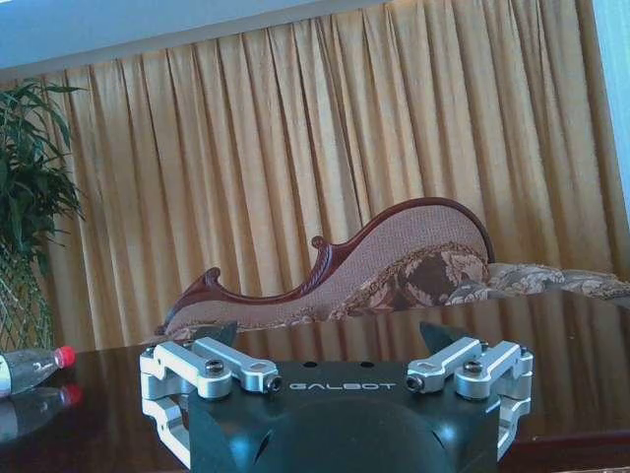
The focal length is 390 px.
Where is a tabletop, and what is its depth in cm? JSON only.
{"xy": [551, 354], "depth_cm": 42.2}
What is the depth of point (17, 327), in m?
1.887
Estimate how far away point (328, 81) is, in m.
2.409
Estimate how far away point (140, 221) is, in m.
2.560
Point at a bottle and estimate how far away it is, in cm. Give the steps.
Location: (31, 366)
Edges: (34, 349), (39, 385)
Apparent size = √((39 - 34)² + (385 - 349)²) = 36 px
True size ≈ 5.5 cm
Depth = focal length · true size / apparent size = 390 · 5.5 / 36 = 59.6 cm
